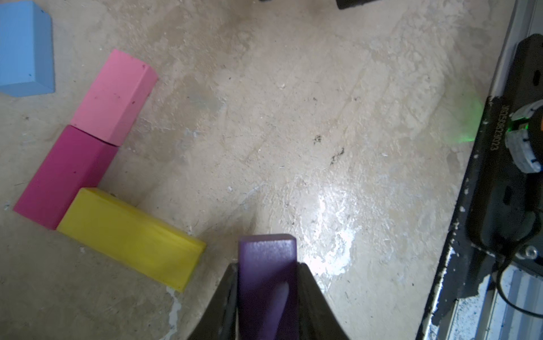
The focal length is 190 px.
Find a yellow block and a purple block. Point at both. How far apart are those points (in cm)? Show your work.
Yellow block: at (129, 235), depth ≈ 12.5 cm
Purple block: at (266, 250), depth ≈ 9.2 cm
Gap in the image plane ≈ 9.0 cm
Depth gap = 12.5 - 9.2 = 3.3 cm
Total distance = sqrt(gap in the image plane^2 + depth gap^2) = sqrt(9.0^2 + 3.3^2) = 9.6 cm
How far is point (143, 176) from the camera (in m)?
0.143
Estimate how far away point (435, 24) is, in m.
0.185
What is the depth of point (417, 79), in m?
0.176
